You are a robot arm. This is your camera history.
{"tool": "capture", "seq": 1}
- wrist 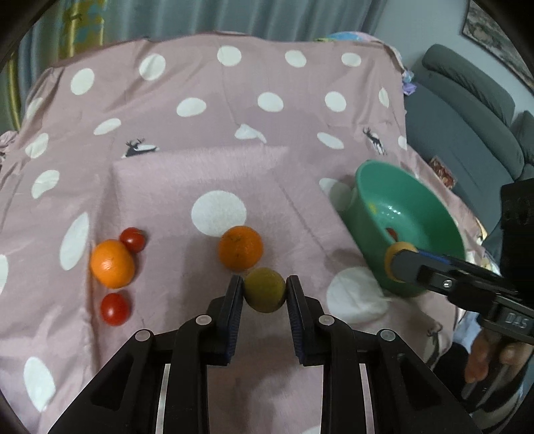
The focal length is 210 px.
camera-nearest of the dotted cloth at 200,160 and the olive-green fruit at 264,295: The olive-green fruit
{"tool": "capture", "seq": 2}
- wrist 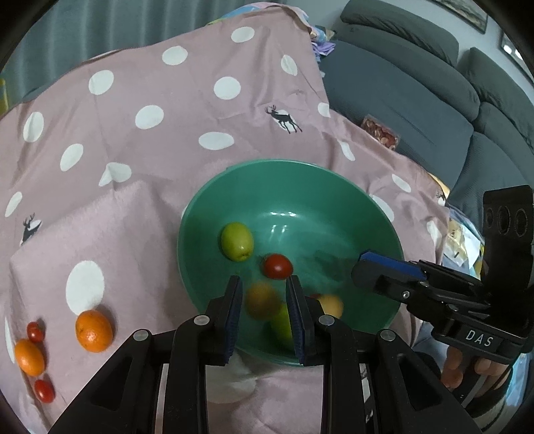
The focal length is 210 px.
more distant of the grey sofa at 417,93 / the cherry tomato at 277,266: The grey sofa
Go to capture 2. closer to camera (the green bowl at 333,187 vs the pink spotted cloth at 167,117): The green bowl
